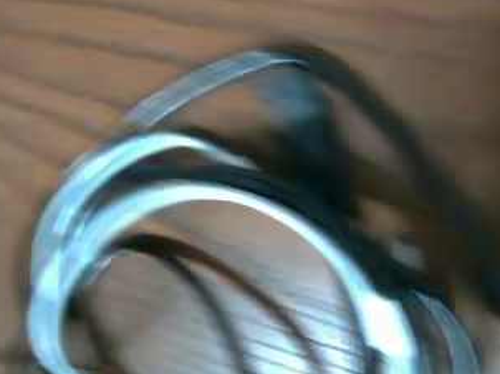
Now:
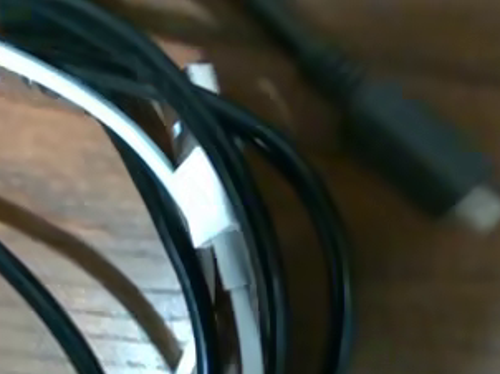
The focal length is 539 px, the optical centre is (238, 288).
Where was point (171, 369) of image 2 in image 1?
out of view
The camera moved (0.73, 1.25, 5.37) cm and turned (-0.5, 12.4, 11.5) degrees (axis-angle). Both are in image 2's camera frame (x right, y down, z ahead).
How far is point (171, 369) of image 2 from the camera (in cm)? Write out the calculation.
In image 1: out of view, so can't triangulate
Depth ~ 10.5 cm
